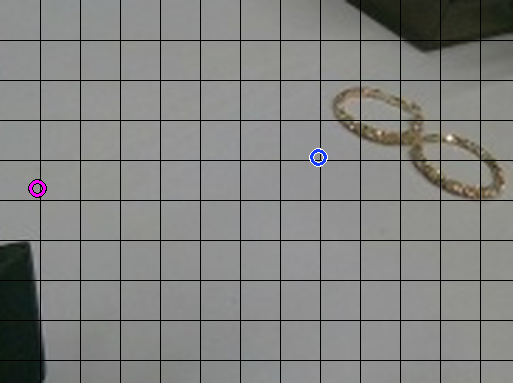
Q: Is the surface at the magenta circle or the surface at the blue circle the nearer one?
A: The surface at the magenta circle
